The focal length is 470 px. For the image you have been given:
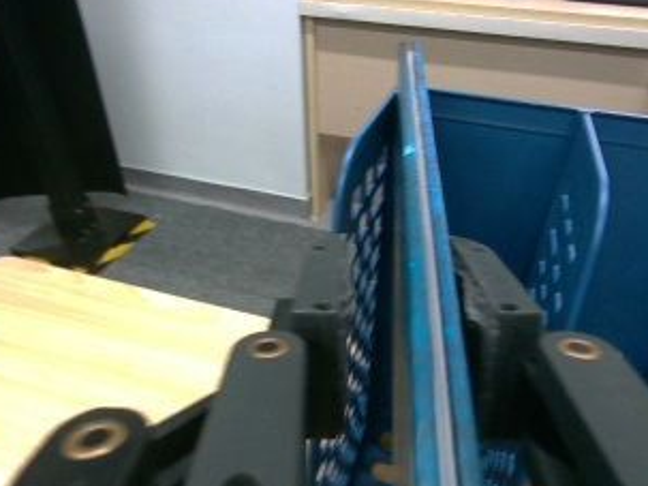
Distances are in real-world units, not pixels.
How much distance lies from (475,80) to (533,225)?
1.142 meters

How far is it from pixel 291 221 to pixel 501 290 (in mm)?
1589

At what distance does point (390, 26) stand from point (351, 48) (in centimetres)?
12.6

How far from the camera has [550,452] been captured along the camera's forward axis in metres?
0.063

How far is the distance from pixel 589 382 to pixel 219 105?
5.184 feet

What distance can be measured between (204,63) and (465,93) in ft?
4.584

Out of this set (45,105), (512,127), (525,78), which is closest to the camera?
(512,127)

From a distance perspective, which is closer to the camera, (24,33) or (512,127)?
(512,127)

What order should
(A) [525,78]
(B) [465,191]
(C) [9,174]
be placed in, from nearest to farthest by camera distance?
1. (B) [465,191]
2. (A) [525,78]
3. (C) [9,174]

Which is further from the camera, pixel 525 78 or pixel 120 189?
pixel 120 189

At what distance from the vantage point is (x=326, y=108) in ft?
4.720

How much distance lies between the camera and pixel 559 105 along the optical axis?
7.73 inches

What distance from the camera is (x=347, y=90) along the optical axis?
4.542 feet

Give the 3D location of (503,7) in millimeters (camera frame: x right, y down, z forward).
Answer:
(458, -598, 1146)

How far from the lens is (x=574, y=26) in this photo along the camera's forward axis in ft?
3.540

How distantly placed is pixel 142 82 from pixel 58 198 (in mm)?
457

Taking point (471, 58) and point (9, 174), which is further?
point (9, 174)

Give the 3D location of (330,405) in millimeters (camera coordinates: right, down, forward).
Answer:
(1, 28, 78)

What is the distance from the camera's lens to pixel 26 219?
168.5 centimetres

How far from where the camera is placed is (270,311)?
51.53 inches

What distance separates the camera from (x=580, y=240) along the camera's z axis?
0.502 ft

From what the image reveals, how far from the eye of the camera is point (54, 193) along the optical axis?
1478mm

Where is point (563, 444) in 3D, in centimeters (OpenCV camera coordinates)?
(3.1, 2.6, 5.8)
